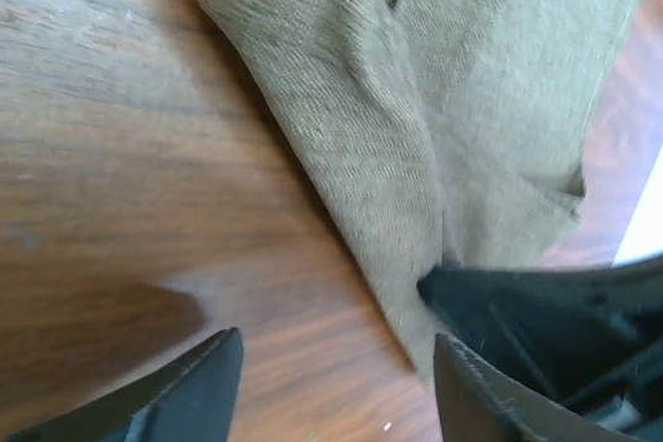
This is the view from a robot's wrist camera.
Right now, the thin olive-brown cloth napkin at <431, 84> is 10.7 centimetres from the gripper tips.
